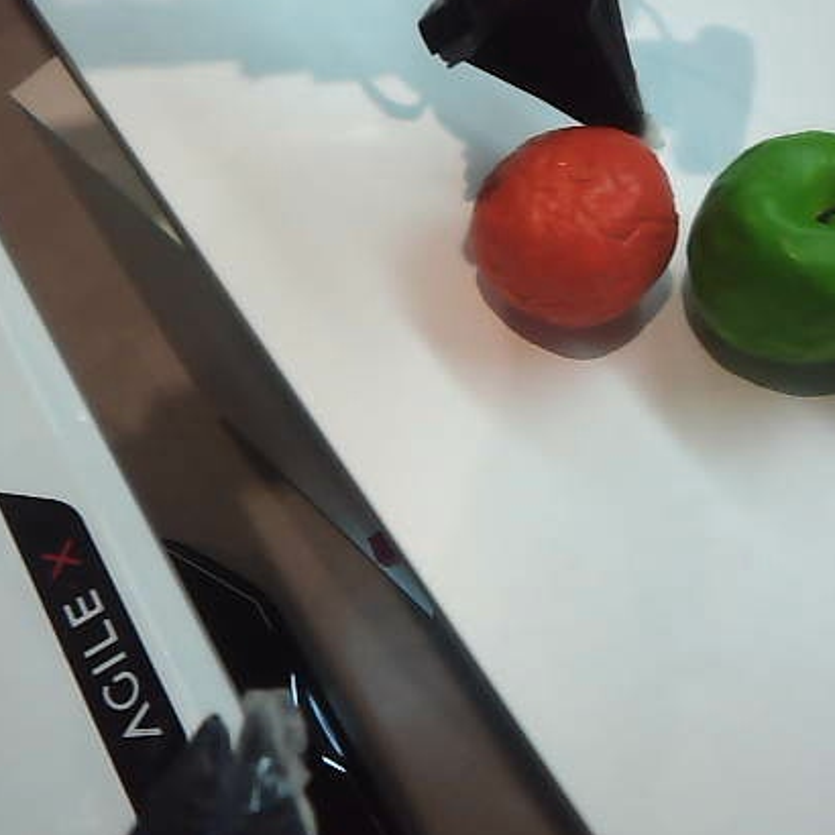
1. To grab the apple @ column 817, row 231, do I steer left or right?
Hmm, right.
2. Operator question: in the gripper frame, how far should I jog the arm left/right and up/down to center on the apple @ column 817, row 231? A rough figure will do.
Move 16 cm right and 4 cm down.
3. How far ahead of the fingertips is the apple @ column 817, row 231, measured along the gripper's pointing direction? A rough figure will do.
Estimated 22 cm.
